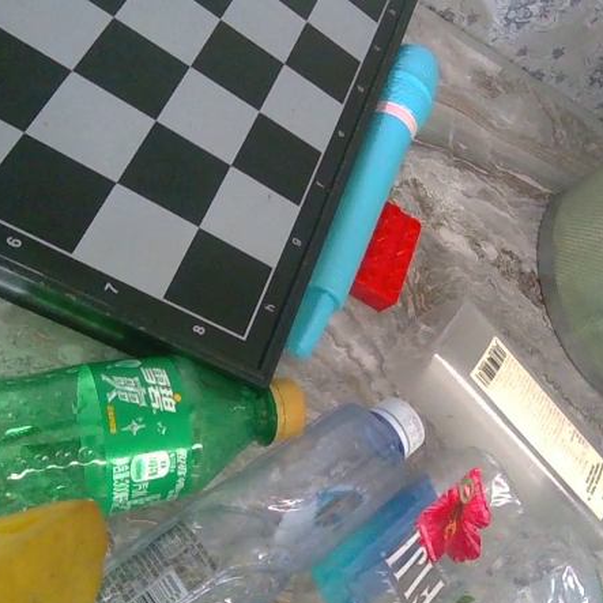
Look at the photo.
[request] If this photo were mirrored horizontally, which would appear on the left, the green bottle at column 124, row 434 or the red block at column 380, row 278?
[reply] The red block
[request] If pixel size alone were used to judge real size, would that method underestimate or overestimate the red block at column 380, row 278 relative to the green bottle at column 124, row 434?
[reply] Underestimate
[request] When shrinking the frame from the right edge only, which survives the crop longest, the green bottle at column 124, row 434 or the red block at column 380, row 278?
[reply] The green bottle
[request] If pixels are streamed from the bottom row upward, does the green bottle at column 124, row 434 arrive before the red block at column 380, row 278?
[reply] Yes
